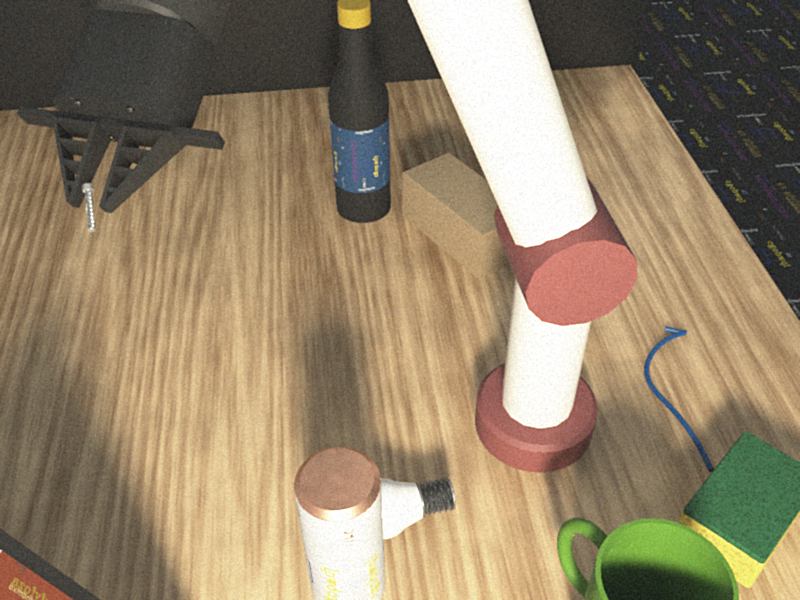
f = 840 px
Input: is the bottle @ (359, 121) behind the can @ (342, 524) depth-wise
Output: Yes
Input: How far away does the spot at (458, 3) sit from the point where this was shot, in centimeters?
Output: 40.4 centimetres
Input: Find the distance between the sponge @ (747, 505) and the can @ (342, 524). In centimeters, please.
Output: 30.2 centimetres
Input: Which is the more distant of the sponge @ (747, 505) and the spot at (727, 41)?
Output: The spot at (727, 41)
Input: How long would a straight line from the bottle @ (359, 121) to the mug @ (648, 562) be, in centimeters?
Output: 47.9 centimetres
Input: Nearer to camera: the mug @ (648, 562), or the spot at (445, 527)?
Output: The mug @ (648, 562)
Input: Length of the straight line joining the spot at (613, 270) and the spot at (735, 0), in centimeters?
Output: 293.4 centimetres
